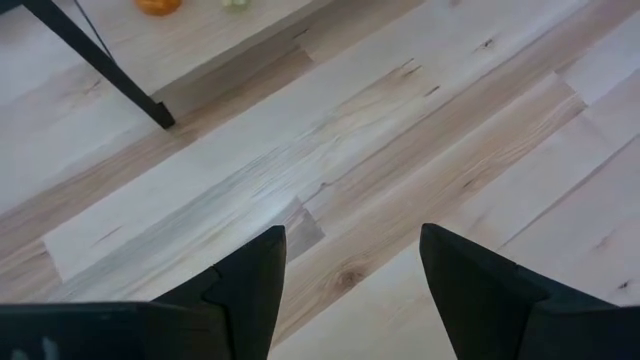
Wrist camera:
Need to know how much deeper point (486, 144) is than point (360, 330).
Approx. 4.1 centimeters
